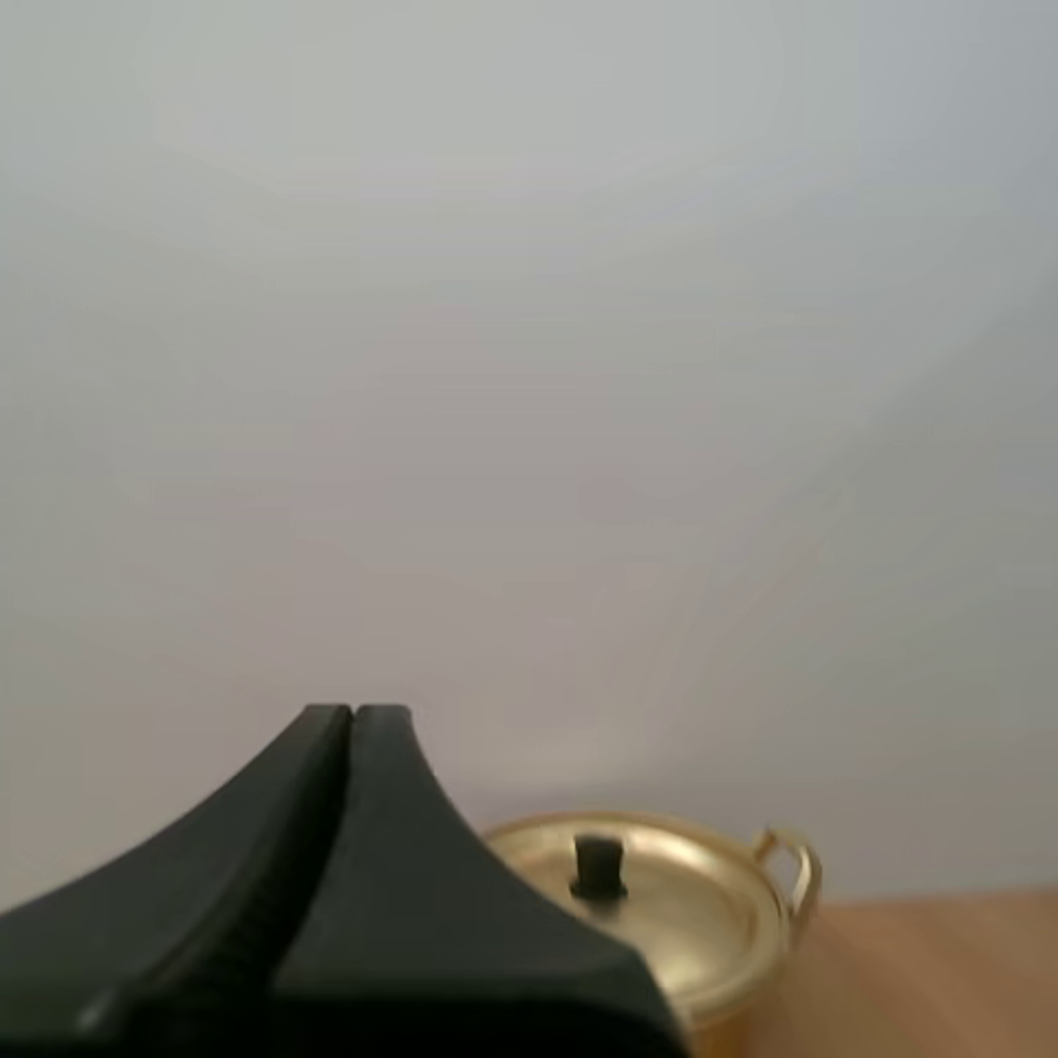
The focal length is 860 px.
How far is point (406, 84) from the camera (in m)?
0.441
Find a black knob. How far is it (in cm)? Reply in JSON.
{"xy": [598, 882], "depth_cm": 40.1}
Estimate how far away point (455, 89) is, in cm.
44.3
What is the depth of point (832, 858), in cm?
52.4
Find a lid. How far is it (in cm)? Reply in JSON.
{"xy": [671, 887], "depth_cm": 41.9}
